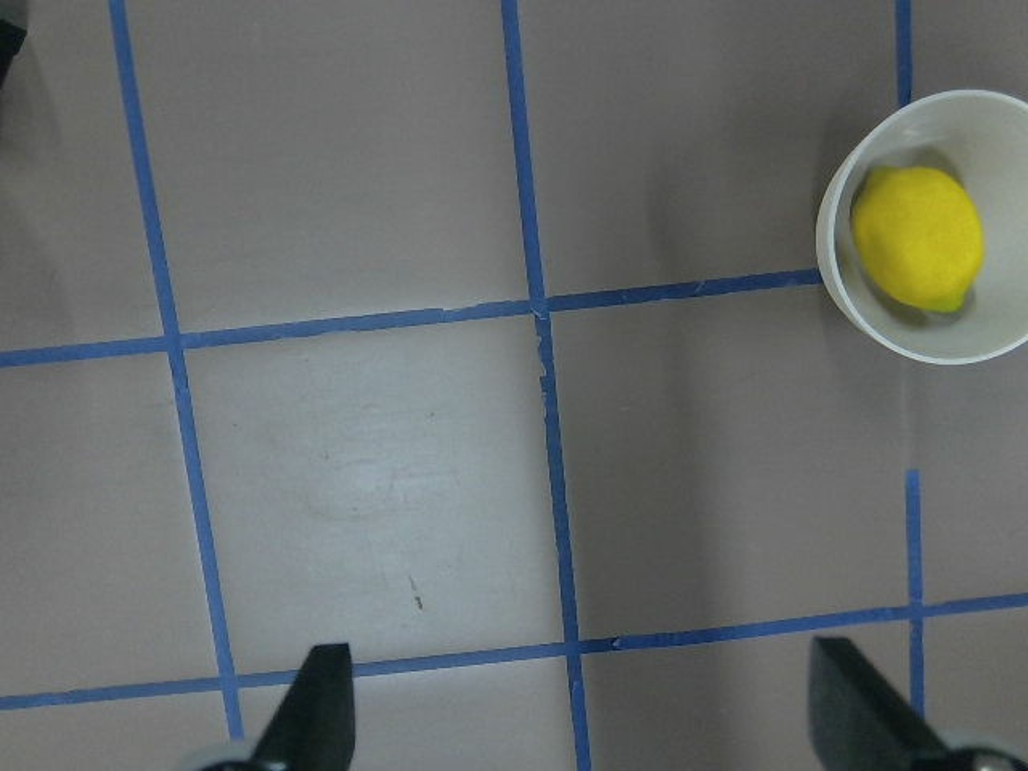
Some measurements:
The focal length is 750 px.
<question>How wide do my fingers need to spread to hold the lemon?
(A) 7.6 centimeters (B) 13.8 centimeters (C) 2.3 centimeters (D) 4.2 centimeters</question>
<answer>(A) 7.6 centimeters</answer>
